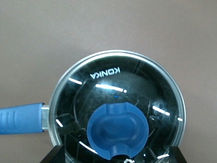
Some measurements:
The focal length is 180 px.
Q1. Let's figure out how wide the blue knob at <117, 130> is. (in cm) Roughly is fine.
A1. Approx. 6 cm.

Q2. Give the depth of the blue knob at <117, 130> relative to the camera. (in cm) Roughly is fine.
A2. Approx. 18 cm.

